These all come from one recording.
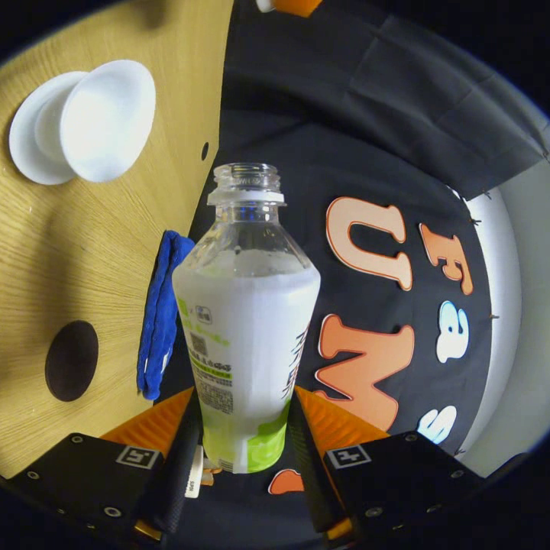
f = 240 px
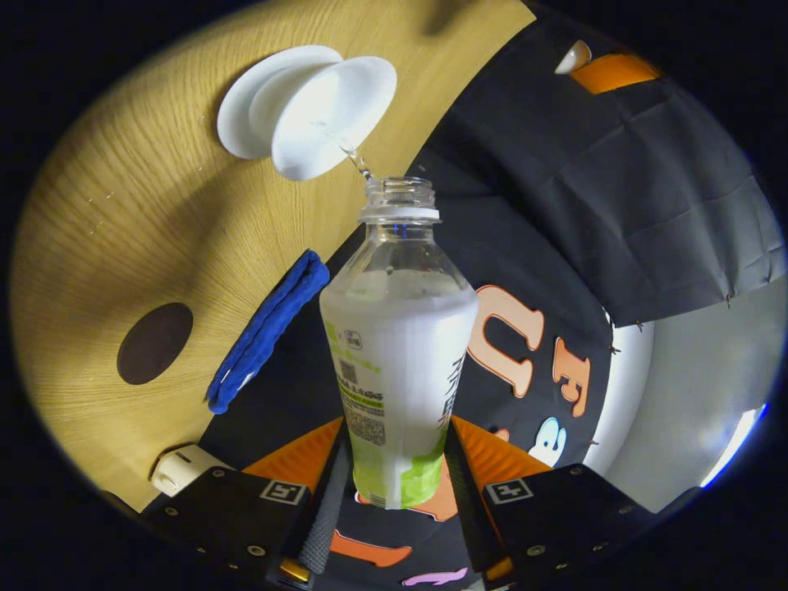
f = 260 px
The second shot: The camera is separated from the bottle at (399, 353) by 82 millimeters.
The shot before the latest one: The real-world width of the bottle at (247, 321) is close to 52 millimeters.
